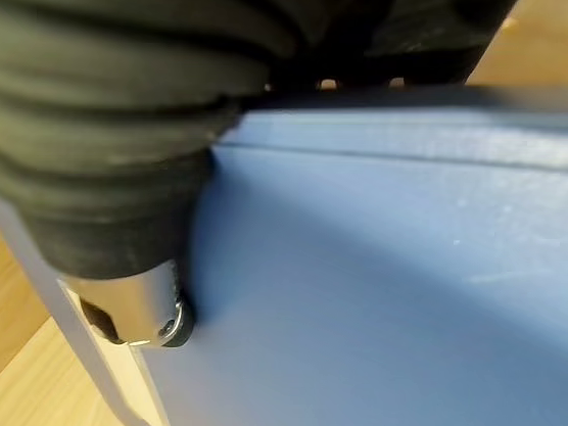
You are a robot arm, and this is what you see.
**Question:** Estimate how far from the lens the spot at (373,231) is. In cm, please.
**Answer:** 6.3 centimetres, roughly.

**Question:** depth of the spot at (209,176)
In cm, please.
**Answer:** I'd estimate 7.6 centimetres.

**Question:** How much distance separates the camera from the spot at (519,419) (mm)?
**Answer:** It's about 63 millimetres away.

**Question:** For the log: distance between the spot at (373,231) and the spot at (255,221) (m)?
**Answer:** Around 0.028 metres.

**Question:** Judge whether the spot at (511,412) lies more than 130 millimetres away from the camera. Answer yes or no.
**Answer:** No

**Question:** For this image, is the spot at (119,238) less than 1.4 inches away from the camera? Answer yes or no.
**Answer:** No

